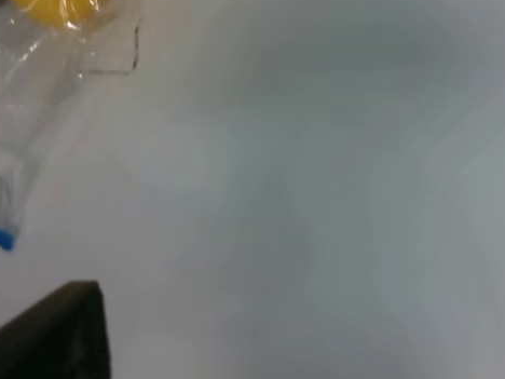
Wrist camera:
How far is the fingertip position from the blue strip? Roughly 310 millimetres.
